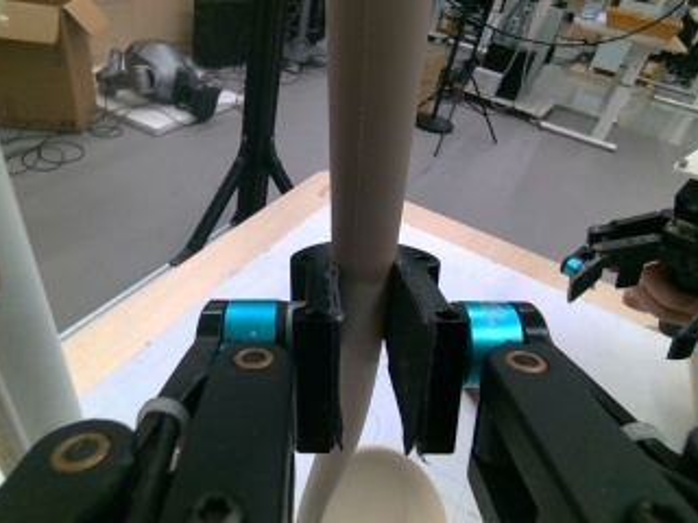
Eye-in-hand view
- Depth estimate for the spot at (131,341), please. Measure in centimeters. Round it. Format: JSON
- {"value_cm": 45}
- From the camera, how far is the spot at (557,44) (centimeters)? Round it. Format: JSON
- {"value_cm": 363}
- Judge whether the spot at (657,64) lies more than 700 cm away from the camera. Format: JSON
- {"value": false}
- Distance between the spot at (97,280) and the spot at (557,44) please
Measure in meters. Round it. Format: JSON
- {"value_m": 3.64}
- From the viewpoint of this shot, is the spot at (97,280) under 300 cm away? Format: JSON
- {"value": true}
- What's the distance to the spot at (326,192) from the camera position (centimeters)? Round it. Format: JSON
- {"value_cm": 77}
